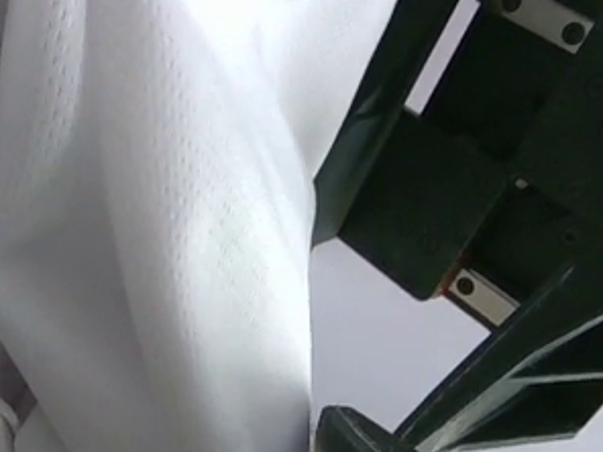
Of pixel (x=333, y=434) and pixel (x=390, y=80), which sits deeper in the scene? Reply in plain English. That would be pixel (x=390, y=80).
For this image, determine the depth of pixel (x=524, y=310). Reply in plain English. It's about 19.9cm away.
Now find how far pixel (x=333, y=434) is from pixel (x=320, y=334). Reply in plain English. Best guess: 87.8cm.
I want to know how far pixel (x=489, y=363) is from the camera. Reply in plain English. 19.4cm or so.
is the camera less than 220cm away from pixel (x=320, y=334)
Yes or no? Yes
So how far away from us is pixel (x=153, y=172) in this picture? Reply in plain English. Pixel (x=153, y=172) sits about 9.7cm away.
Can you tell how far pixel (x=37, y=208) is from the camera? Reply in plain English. I'd say 9.5cm.
